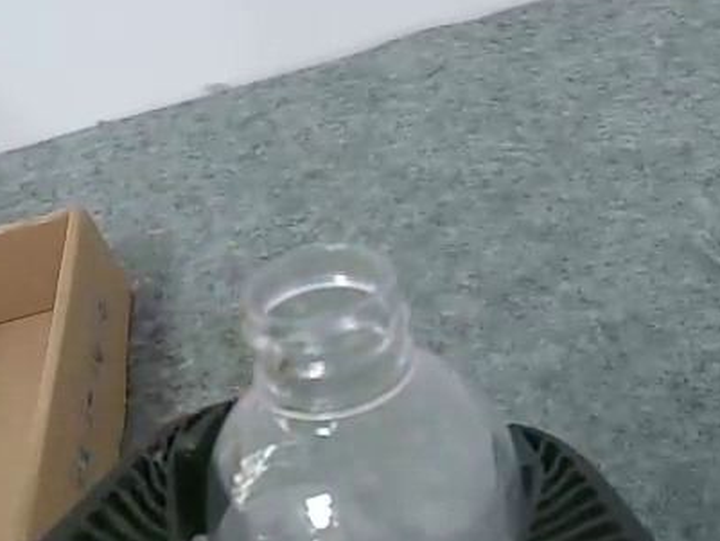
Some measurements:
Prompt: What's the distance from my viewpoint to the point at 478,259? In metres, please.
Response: 0.331 m

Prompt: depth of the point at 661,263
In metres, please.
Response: 0.308 m

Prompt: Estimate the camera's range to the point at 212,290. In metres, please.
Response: 0.364 m

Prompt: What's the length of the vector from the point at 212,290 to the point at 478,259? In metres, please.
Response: 0.120 m

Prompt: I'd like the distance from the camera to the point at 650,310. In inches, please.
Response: 11.5 in

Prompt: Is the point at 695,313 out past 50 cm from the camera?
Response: no

